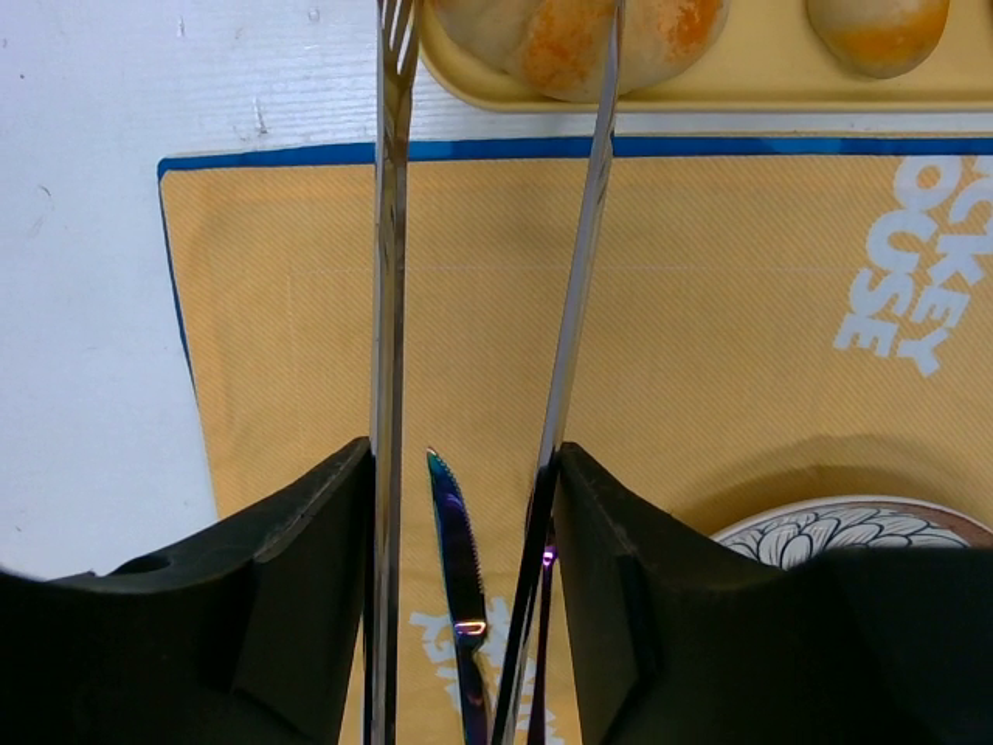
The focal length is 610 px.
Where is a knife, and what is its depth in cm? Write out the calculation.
Pixel: (460, 562)
Endpoints: (447, 598), (483, 593)
Size in the image = √((483 − 447)² + (598 − 593)²) = 36 px
Real size ≈ 2.0 cm
Distance from the camera = focal length × real size ÷ size in the image = 610 × 2.0 ÷ 36 = 33.9 cm
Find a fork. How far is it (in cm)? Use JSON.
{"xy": [388, 435], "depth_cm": 28.4}
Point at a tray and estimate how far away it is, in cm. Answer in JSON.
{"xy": [764, 65], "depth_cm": 22.7}
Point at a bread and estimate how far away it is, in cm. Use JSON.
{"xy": [880, 38], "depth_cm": 20.4}
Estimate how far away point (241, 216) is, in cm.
24.9
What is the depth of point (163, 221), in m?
0.25
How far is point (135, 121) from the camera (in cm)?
23.8
